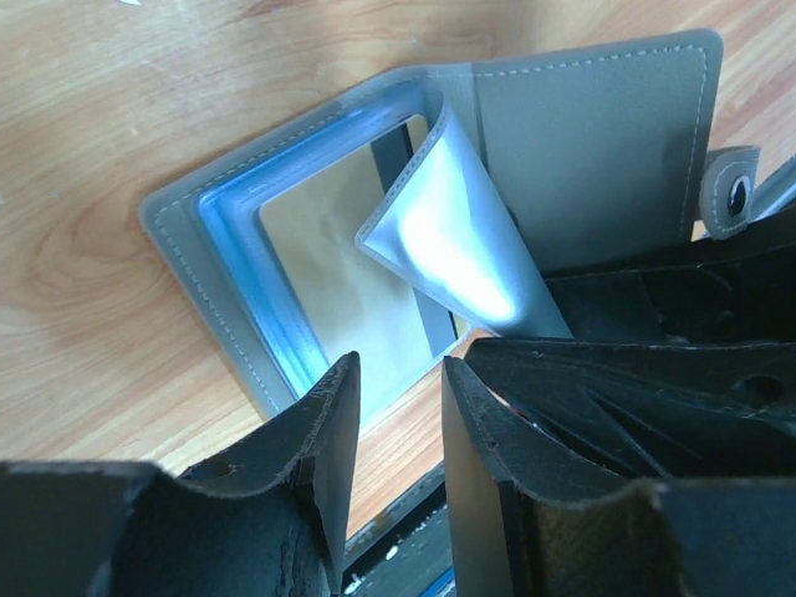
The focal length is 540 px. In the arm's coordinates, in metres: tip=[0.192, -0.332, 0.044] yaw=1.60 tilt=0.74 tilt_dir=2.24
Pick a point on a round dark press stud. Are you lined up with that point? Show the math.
Round dark press stud: at (741, 187)
Spot straight below the gripper: (341, 320)
Gap right in the picture ≈ 0.087 m
Gap up in the picture ≈ 0.046 m
Picture right, in the arm's axes = (cos(yaw), sin(yaw)) = (cos(1.60), sin(1.60)) = (-0.029, 1.000)
Picture up, in the arm's axes = (-sin(yaw), cos(yaw)) = (-1.000, -0.029)
Move = gap right × picture right + gap up × picture up = 0.087 × (-0.029, 1.000) + 0.046 × (-1.000, -0.029) = (-0.049, 0.086) m
Target = tip + move = (0.192, -0.332) + (-0.049, 0.086) = (0.143, -0.246) m
Distance to move = √((-0.049)² + 0.086²) = 0.099 m
Lined up (within 0.02 m)? 0.099 ≥ 0.02, so no
